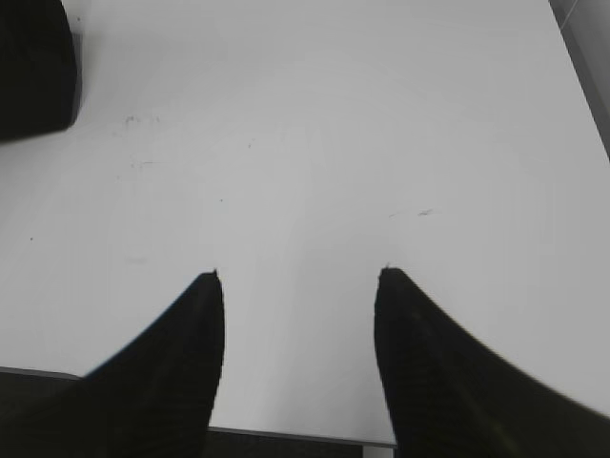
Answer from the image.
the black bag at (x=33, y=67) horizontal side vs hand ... Left.
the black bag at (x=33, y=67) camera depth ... 41cm.
